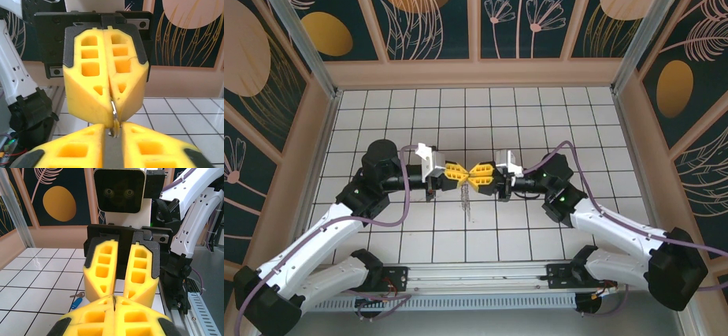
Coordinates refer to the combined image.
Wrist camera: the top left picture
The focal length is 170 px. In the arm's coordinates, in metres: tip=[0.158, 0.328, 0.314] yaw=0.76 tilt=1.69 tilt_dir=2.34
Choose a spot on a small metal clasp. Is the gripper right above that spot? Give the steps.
Small metal clasp: at (115, 124)
Spot straight below the gripper: (113, 131)
Offset right in the picture ≈ 0.001 m
Offset up in the picture ≈ -0.004 m
Picture right, in the arm's axes = (cos(yaw), sin(yaw)) = (cos(0.76), sin(0.76)) = (0.725, 0.689)
Picture up, in the arm's axes = (-sin(yaw), cos(yaw)) = (-0.689, 0.725)
Move = offset right × picture right + offset up × picture up = 0.001 × (0.725, 0.689) + (-0.004) × (-0.689, 0.725) = (0.003, -0.002) m
Goal = tip + move = (0.158, 0.328) + (0.003, -0.002) = (0.161, 0.326) m
Distance to move = √(0.003² + (-0.002)²) = 0.004 m
Lined up (within 0.02 m)? 0.004 < 0.02, so yes
